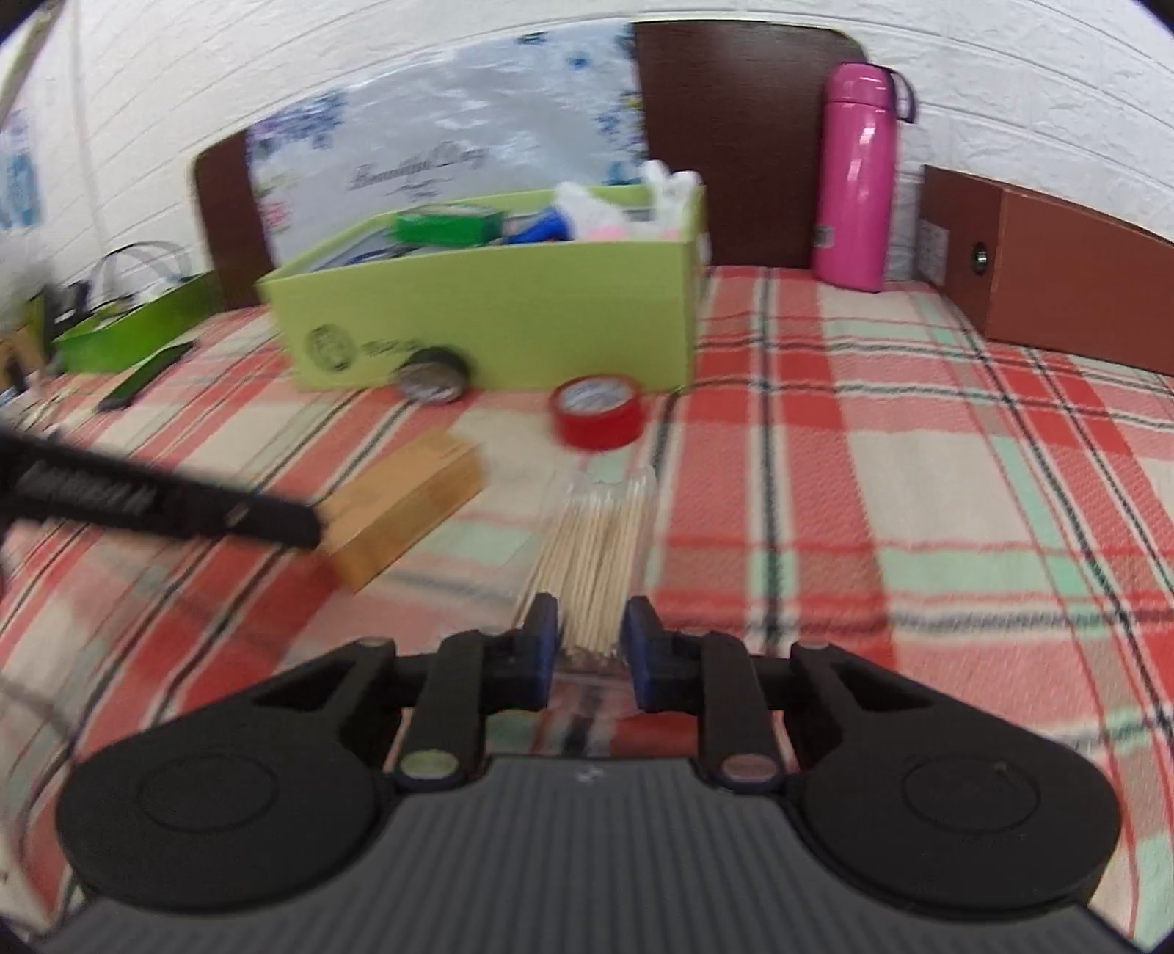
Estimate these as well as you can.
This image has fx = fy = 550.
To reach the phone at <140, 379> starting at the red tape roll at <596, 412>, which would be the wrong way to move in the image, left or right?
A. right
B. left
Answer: A
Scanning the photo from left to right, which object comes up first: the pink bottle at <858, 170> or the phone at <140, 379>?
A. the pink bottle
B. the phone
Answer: B
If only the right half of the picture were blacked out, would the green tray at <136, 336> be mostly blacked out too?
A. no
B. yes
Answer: A
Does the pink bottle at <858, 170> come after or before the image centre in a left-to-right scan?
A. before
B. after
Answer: B
